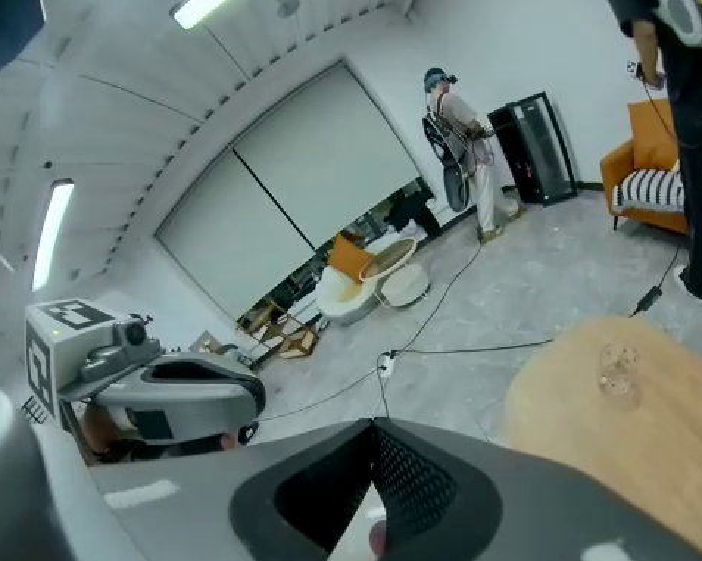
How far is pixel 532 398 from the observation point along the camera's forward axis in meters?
0.399

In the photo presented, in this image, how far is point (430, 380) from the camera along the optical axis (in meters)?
1.173

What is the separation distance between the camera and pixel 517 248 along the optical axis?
5.184ft

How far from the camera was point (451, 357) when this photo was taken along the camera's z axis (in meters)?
1.211

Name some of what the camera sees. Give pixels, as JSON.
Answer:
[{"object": "round wooden tabletop", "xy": [673, 451]}]

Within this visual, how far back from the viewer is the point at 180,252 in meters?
2.913

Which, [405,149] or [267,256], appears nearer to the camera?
[405,149]

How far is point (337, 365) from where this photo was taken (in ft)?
6.419

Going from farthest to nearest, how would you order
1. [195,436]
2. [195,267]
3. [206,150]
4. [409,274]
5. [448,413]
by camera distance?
[195,267]
[206,150]
[409,274]
[448,413]
[195,436]

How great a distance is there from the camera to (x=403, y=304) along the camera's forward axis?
196.1 centimetres

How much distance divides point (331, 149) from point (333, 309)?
1959mm

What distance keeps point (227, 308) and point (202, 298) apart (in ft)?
1.347

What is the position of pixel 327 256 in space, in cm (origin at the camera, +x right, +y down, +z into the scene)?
(-32.8, -32.9, 312.5)

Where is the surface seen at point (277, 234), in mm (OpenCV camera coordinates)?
(-986, -619, 2968)

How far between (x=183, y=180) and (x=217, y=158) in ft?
1.762

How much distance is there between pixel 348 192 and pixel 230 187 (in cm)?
152.5

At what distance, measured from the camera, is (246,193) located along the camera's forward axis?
9.027 ft

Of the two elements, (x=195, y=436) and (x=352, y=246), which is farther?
(x=352, y=246)
